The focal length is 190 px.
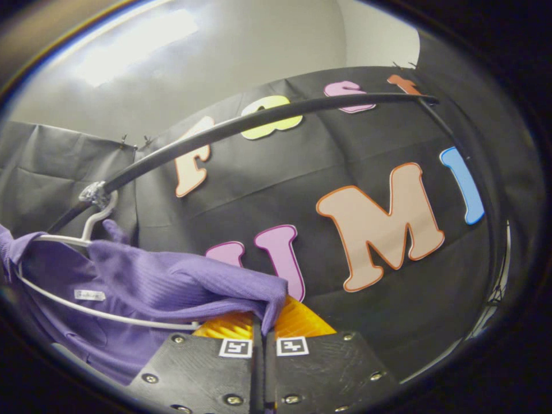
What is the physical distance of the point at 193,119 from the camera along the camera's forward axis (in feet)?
2.698

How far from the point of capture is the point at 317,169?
20.58 inches

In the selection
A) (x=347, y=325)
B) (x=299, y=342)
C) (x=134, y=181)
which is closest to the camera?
(x=299, y=342)

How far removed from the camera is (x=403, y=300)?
367mm

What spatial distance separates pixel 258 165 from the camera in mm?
587

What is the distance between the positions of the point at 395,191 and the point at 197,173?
670 millimetres

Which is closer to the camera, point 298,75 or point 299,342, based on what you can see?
point 299,342

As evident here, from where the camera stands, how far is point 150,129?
909mm

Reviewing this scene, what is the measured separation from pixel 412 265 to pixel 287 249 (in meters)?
0.367

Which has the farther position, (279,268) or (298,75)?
(298,75)

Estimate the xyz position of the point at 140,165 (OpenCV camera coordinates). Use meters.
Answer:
(-0.158, -0.057, 0.169)

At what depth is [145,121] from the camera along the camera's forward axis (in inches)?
34.25

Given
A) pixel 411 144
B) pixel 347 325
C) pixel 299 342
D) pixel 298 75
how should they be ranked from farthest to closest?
pixel 298 75
pixel 411 144
pixel 347 325
pixel 299 342

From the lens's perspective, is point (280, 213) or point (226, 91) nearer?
point (280, 213)

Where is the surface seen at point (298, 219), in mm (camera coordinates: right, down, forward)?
(61, 40, 498)

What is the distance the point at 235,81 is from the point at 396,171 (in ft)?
3.339

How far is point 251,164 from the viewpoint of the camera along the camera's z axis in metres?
0.595

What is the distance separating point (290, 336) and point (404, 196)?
504 mm

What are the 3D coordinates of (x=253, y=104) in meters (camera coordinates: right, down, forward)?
(-0.093, -0.544, 0.735)

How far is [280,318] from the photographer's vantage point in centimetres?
9.2

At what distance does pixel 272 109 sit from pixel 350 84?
0.880 metres

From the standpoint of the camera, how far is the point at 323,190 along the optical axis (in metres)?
0.495

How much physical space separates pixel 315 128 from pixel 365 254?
492 millimetres
